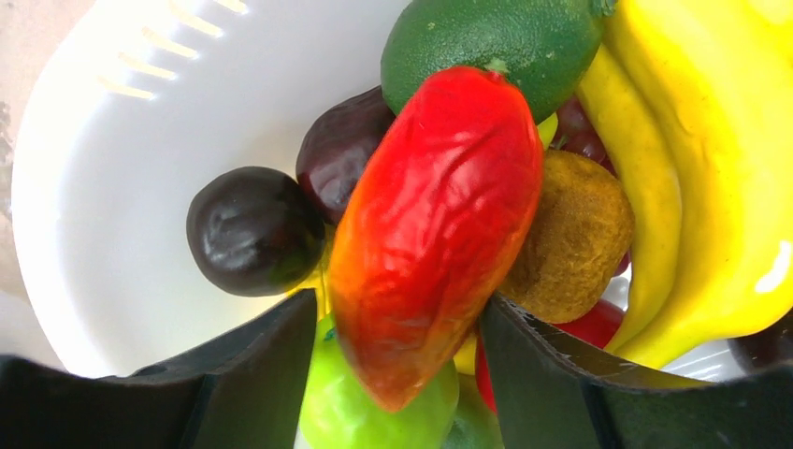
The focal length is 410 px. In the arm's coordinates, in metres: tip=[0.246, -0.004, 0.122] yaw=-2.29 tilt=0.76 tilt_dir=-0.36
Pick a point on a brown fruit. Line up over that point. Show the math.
Brown fruit: at (575, 238)
Going straight down, the gripper lands at: (398, 302)
Error right in the picture ≈ 0.060 m
Error up in the picture ≈ 0.024 m
Picture right, in the arm's axes = (cos(yaw), sin(yaw)) = (cos(-2.29), sin(-2.29)) = (-0.659, -0.752)
Picture up, in the arm's axes = (-sin(yaw), cos(yaw)) = (0.752, -0.659)
Move = error right × picture right + error up × picture up = 0.060 × (-0.659, -0.752) + 0.024 × (0.752, -0.659) = (-0.021, -0.061) m
New position = tip + move = (0.246, -0.004) + (-0.021, -0.061) = (0.225, -0.065) m
Length of the move = √((-0.021)² + (-0.061)²) = 0.065 m
Lined up to begin with (within 0.02 m)? 0.065 ≥ 0.02, so no
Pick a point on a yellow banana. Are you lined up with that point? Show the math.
Yellow banana: at (711, 187)
Going straight down, the gripper lands at: (398, 302)
Error right in the picture ≈ 0.099 m
Error up in the picture ≈ 0.042 m
Picture right, in the arm's axes = (cos(yaw), sin(yaw)) = (cos(-2.29), sin(-2.29)) = (-0.659, -0.752)
Picture up, in the arm's axes = (-sin(yaw), cos(yaw)) = (0.752, -0.659)
Move = error right × picture right + error up × picture up = 0.099 × (-0.659, -0.752) + 0.042 × (0.752, -0.659) = (-0.034, -0.102) m
New position = tip + move = (0.246, -0.004) + (-0.034, -0.102) = (0.212, -0.106) m
Length of the move = √((-0.034)² + (-0.102)²) = 0.108 m
Lined up (within 0.02 m)? 0.108 ≥ 0.02, so no
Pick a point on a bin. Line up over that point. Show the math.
Bin: at (103, 196)
Going straight down, the gripper lands at: (398, 302)
Error right in the picture ≈ -0.111 m
Error up in the picture ≈ 0.039 m
Picture right, in the arm's axes = (cos(yaw), sin(yaw)) = (cos(-2.29), sin(-2.29)) = (-0.659, -0.752)
Picture up, in the arm's axes = (-sin(yaw), cos(yaw)) = (0.752, -0.659)
Move = error right × picture right + error up × picture up = -0.111 × (-0.659, -0.752) + 0.039 × (0.752, -0.659) = (0.102, 0.058) m
New position = tip + move = (0.246, -0.004) + (0.102, 0.058) = (0.348, 0.054) m
Length of the move = √(0.102² + 0.058²) = 0.117 m
Lined up to begin with (within 0.02 m)? 0.117 ≥ 0.02, so no
